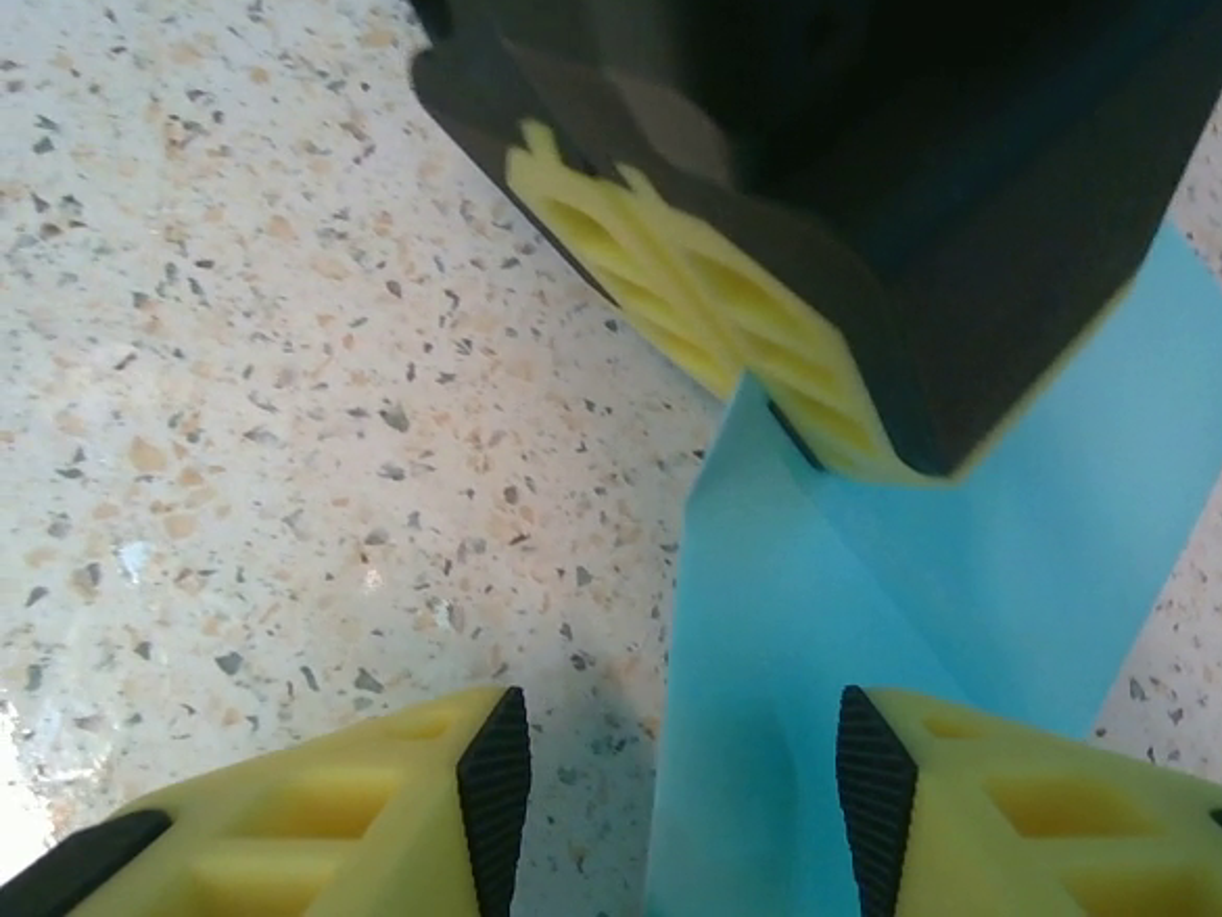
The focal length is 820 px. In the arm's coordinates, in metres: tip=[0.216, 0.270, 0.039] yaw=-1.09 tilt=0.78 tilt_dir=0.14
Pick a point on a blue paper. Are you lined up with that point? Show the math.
Blue paper: at (999, 592)
Going straight down, the gripper lands at: (616, 708)
Gap right in the image ~ 0.062 m
Gap up in the image ~ 0.018 m
Image right, in the arm's axes = (cos(yaw), sin(yaw)) = (cos(-1.09), sin(-1.09)) = (0.462, -0.887)
Image up, in the arm's axes = (-sin(yaw), cos(yaw)) = (0.887, 0.462)
Move = gap right * image right + gap up * image up = 0.062 * (0.462, -0.887) + 0.018 * (0.887, 0.462) = (0.045, -0.047) m
Target = tip + move = (0.216, 0.270) + (0.045, -0.047) = (0.261, 0.223) m
Distance to move = sqrt(0.045**2 + (-0.047)**2) = 0.065 m
Lined up (within 0.02 m)? 0.065 >= 0.02, so no
